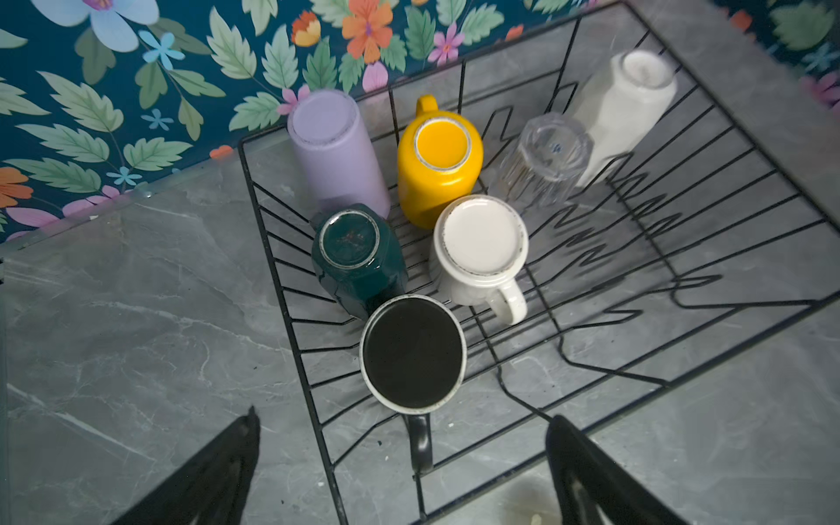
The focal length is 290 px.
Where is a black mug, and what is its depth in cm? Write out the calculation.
Location: (414, 355)
Endpoints: (360, 362), (453, 395)
Size in the image = sqrt((453 - 360)**2 + (395 - 362)**2) = 99 px
Real size ~ 7.0 cm
Distance = focal length * real size / size in the image = 290 * 7.0 / 99 = 20.5 cm
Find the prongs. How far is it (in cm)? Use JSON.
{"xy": [597, 251], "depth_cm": 35.4}
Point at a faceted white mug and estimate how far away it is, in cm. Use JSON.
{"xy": [622, 104], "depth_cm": 26.5}
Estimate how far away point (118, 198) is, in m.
0.42
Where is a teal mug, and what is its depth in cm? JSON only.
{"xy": [357, 254], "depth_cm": 21.9}
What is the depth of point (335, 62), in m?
0.41
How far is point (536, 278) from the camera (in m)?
0.35
